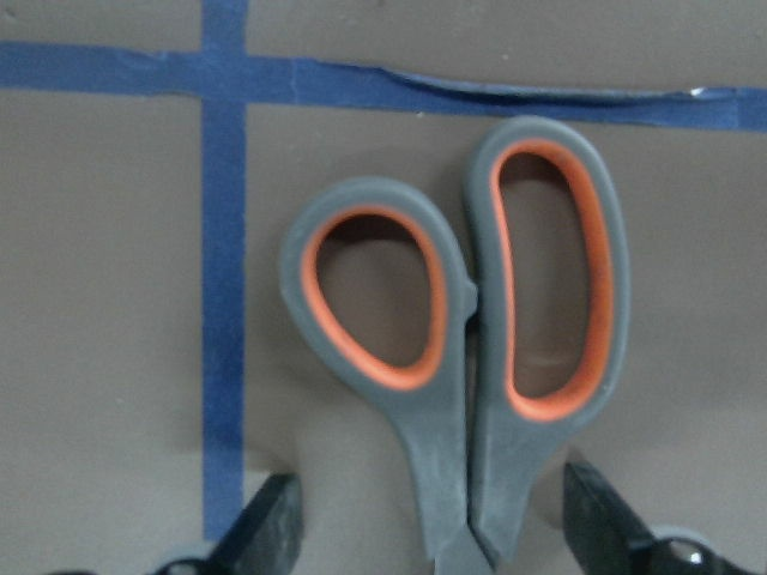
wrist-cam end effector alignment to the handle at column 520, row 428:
2.0 cm right, 2.7 cm up
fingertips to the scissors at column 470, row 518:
2.4 cm
